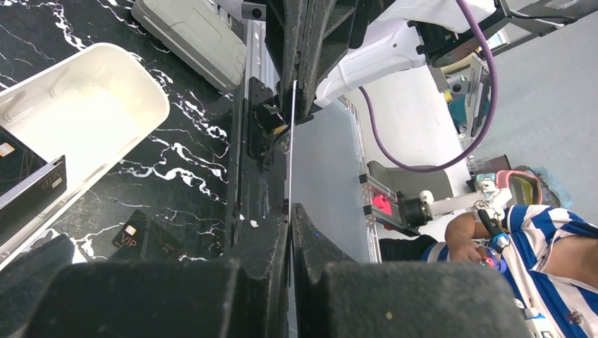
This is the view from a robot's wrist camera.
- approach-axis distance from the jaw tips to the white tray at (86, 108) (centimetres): 21.4
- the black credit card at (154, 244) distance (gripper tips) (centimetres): 30.7
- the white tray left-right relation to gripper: left
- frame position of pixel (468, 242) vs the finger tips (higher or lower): lower
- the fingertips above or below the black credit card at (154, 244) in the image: above
